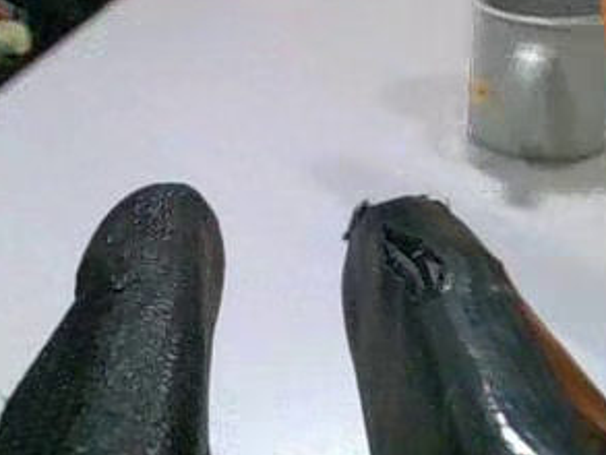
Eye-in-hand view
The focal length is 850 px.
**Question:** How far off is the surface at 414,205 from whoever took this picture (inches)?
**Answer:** 3.4 inches

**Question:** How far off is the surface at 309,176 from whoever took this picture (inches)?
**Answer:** 18.6 inches

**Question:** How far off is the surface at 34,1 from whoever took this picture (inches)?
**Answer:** 52.5 inches

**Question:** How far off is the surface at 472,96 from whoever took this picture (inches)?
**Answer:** 18.9 inches

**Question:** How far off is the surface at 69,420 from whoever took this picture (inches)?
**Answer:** 2.4 inches

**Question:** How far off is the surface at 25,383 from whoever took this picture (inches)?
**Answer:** 2.7 inches

